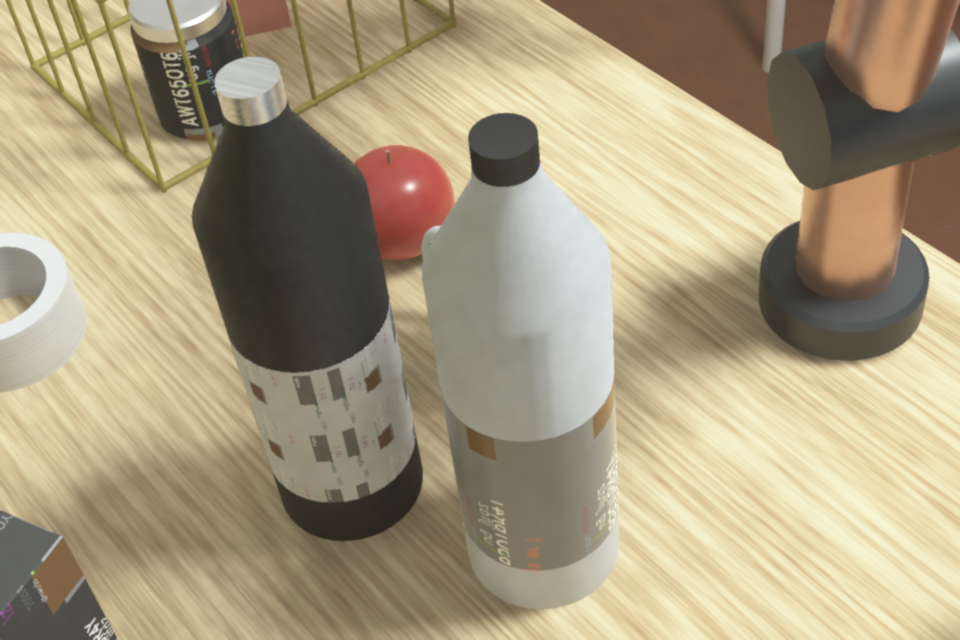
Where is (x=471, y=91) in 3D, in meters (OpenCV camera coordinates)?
(-0.007, -0.177, 1.131)

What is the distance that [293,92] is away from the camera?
1150 mm

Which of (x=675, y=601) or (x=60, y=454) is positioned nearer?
(x=675, y=601)

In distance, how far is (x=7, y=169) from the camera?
1.117 metres

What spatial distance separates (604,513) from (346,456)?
145 millimetres

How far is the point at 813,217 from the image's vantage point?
0.874m

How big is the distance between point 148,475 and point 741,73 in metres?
1.647

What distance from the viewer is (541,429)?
2.289 ft

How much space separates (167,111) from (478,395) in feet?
1.678

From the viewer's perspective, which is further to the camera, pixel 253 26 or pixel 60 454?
pixel 253 26

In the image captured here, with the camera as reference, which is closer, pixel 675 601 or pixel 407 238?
pixel 675 601

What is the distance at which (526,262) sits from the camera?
25.02 inches

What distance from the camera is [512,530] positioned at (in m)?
0.764

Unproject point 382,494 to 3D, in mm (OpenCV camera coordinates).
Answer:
(-56, 100, 839)

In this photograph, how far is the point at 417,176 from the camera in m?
0.968

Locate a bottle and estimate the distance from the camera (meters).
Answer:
(526, 373), 0.666 meters

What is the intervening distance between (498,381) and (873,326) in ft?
1.056

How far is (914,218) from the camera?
2.096 m
